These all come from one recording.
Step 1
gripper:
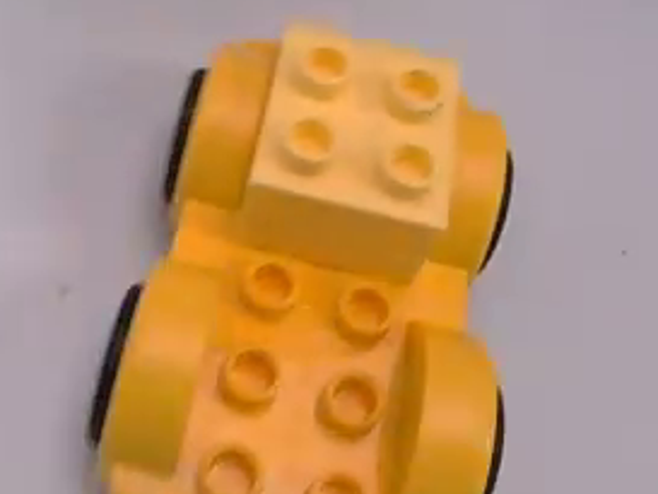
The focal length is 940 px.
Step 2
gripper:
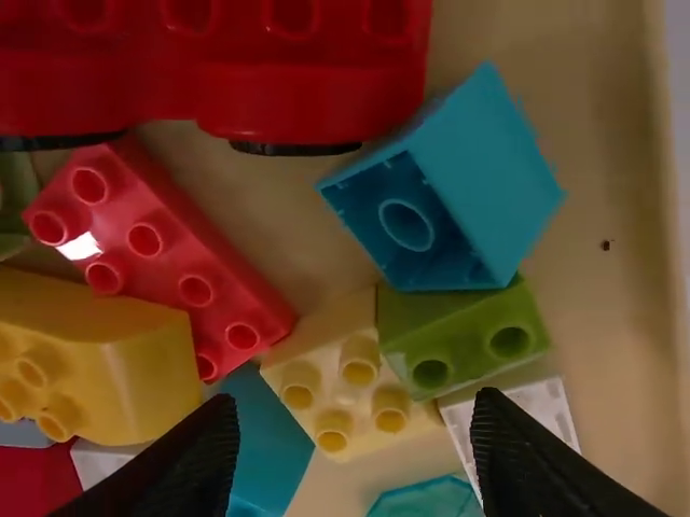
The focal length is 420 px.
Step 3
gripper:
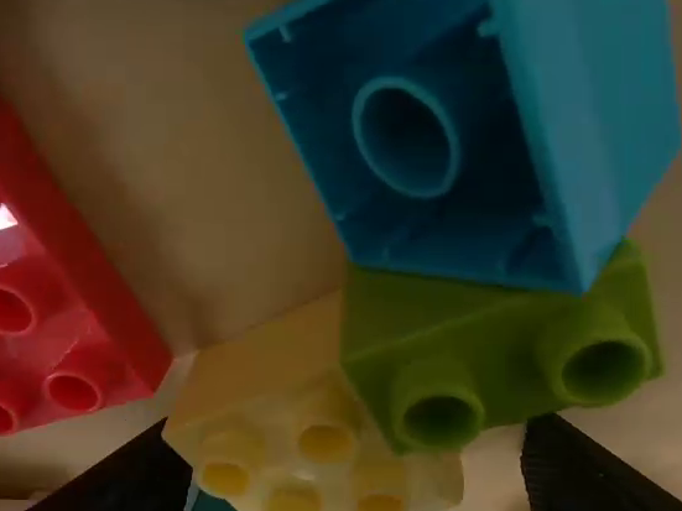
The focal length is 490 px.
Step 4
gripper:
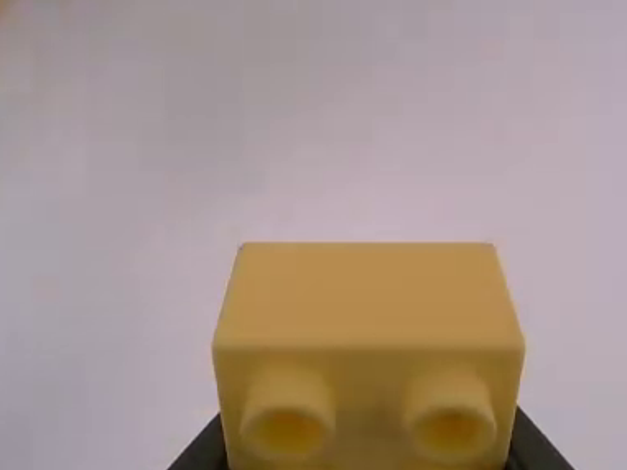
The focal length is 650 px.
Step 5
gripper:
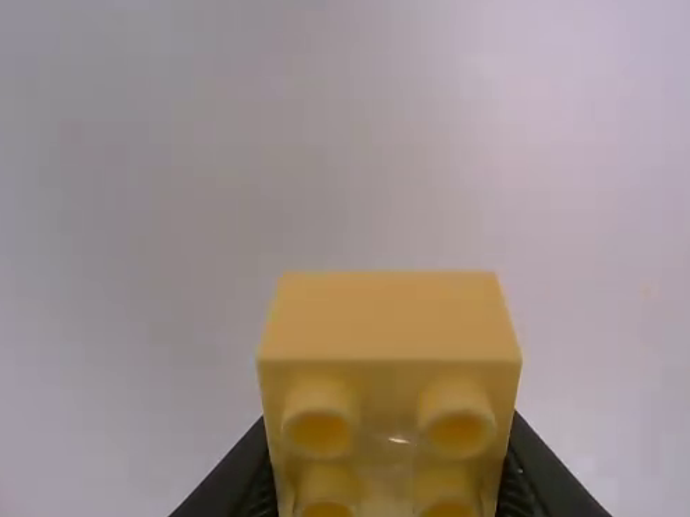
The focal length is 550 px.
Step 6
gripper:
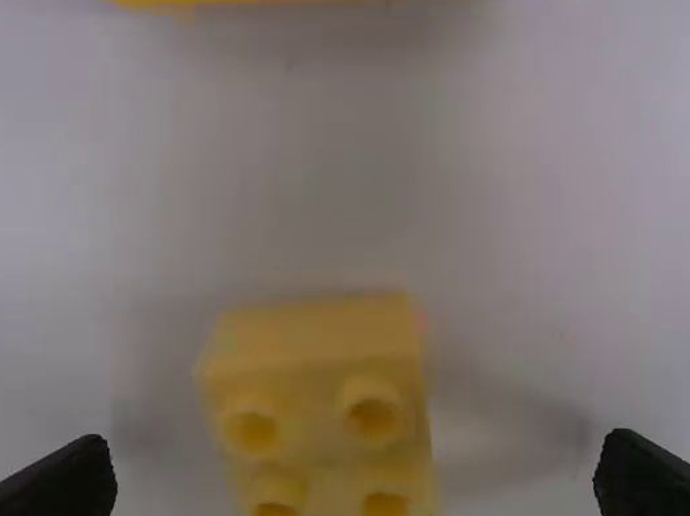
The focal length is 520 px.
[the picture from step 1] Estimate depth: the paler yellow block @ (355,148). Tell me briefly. Roughly 15.3 centimeters.
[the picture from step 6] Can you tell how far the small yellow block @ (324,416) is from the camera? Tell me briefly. I'd estimate 7.0 centimeters.
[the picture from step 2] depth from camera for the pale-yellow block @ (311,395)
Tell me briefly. Its depth is about 10.2 centimeters.
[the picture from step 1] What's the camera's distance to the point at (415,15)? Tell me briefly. Around 22.7 centimeters.
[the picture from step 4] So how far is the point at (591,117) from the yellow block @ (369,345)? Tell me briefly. Roughly 23.0 centimeters in a straight line.
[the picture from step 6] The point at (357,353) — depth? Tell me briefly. Somewhere near 6.8 centimeters.
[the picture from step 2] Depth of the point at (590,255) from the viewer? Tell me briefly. I'd estimate 10.6 centimeters.
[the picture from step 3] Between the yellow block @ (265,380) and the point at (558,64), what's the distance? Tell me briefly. Approximately 5.1 centimeters.
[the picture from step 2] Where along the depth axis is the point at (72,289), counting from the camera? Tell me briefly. Its depth is about 10.6 centimeters.
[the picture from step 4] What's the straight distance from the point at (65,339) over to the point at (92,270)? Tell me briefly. Straight line: 2.8 centimeters.
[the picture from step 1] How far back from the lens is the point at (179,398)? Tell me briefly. About 13.5 centimeters.
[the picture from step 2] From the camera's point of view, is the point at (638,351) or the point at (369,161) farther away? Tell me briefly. It would be the point at (638,351).
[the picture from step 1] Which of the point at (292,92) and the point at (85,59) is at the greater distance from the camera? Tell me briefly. The point at (85,59) is further away.
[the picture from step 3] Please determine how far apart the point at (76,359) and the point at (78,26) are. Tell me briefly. approx 4.7 centimeters
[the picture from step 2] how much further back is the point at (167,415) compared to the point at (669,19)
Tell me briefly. Roughly 2.2 centimeters farther from the camera.
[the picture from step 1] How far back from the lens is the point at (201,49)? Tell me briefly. About 20.7 centimeters from the camera.
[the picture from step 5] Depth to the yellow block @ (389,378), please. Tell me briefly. The depth is 6.7 centimeters.
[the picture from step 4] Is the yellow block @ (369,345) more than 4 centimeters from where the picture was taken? yes
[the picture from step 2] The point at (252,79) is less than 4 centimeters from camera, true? no
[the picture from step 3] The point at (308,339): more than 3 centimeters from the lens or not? yes
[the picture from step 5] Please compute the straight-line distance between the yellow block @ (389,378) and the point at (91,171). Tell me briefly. I'd say 13.2 centimeters.
